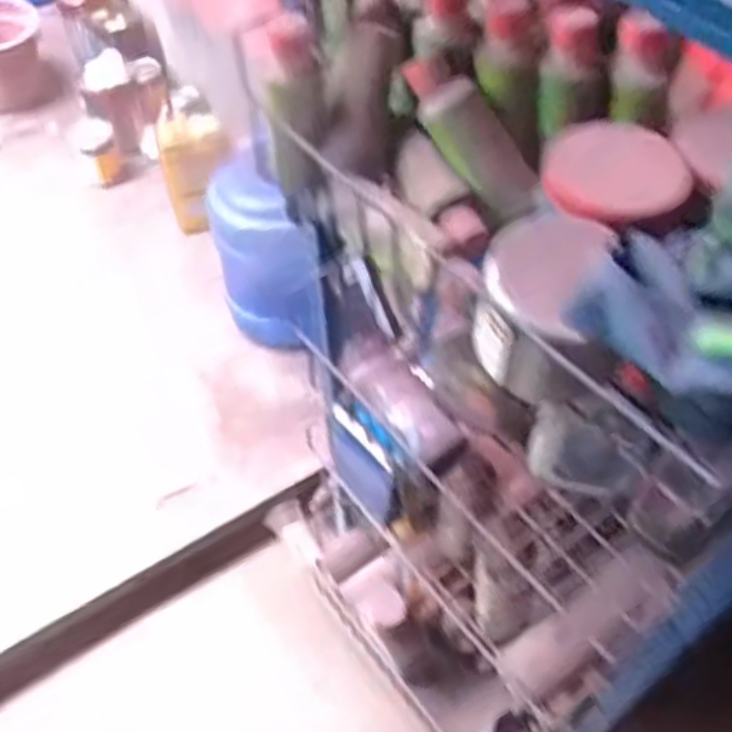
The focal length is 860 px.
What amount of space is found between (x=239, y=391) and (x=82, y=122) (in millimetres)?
967

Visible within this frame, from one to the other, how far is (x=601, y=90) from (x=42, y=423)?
1.485 meters

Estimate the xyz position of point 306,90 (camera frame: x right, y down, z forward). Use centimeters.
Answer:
(-4.6, -21.0, 65.1)

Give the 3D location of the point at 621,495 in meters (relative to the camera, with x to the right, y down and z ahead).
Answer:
(0.249, 0.127, 0.846)

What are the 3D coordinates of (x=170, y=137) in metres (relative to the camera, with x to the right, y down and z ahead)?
(-0.484, -0.565, 2.115)

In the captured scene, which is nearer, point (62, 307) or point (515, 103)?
point (515, 103)

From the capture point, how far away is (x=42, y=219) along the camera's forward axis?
209.7 centimetres

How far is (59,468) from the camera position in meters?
1.752

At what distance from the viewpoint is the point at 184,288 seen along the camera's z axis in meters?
1.969

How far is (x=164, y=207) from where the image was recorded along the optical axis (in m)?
2.084

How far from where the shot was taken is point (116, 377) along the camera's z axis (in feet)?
6.155

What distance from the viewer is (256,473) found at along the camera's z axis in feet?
5.438

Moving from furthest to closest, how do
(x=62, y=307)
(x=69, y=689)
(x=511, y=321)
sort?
(x=62, y=307) > (x=69, y=689) > (x=511, y=321)

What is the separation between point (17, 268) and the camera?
2.028 m

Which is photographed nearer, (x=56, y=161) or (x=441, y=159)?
(x=441, y=159)

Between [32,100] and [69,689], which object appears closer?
[69,689]

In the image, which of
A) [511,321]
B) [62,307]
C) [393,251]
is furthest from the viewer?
[62,307]

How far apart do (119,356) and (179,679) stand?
76.8 centimetres

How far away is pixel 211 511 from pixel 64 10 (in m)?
1.486

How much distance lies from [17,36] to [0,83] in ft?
0.446

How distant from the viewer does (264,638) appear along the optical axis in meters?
1.423

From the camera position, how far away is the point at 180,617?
1446 millimetres

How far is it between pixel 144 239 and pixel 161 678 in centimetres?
106.2
